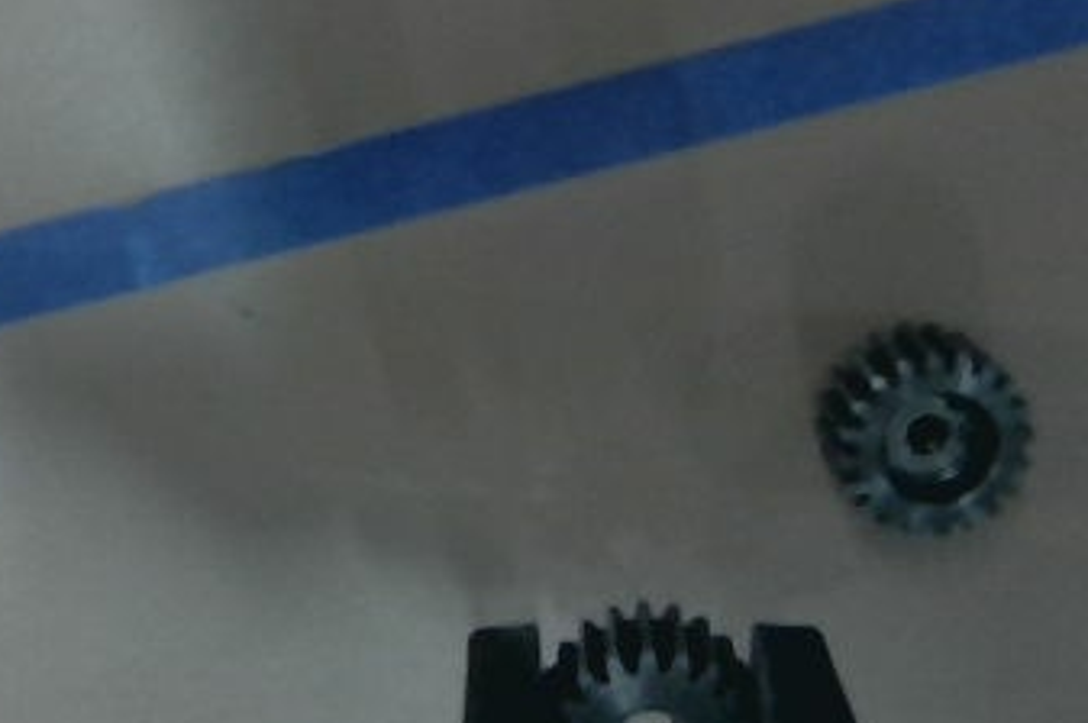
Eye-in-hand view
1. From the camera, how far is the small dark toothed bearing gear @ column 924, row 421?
Roughly 168 millimetres.
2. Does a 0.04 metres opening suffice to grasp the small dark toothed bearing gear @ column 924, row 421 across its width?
yes
